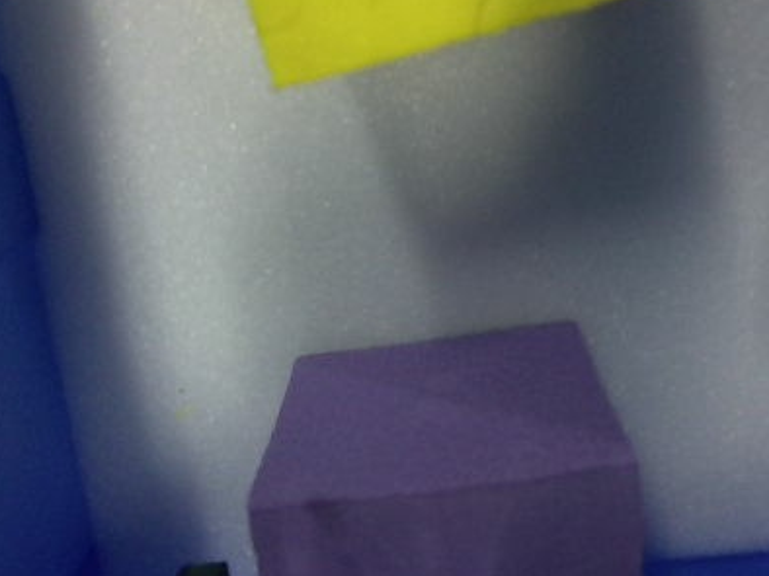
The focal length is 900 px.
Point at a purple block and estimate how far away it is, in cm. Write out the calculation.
Position in the image: (453, 530)
Endpoints: (253, 538), (645, 521)
Span in pixels = √((645 - 253)² + (538 - 521)²) = 392 px
True span ≈ 5.9 cm
Depth = focal length × true span / span in pixels = 900 × 5.9 / 392 = 13.5 cm
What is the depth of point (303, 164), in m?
0.179
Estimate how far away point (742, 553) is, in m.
0.204
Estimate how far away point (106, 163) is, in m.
0.179
